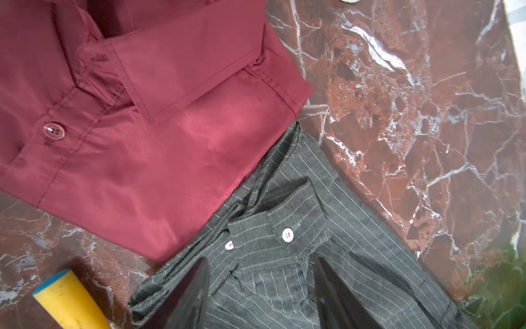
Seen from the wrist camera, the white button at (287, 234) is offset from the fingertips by 29 millimetres to the right.
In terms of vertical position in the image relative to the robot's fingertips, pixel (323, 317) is further down.
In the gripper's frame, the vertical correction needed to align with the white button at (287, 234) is 62 millimetres down.
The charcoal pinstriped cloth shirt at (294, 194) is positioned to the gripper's right.
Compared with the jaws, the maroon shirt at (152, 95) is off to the left.
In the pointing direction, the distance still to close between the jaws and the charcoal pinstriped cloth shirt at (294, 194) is 97 millimetres.
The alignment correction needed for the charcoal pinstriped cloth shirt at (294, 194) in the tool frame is 36 millimetres to the right and 26 millimetres down.
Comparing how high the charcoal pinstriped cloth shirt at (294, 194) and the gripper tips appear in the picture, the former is higher.
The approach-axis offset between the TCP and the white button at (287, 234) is 81 millimetres.
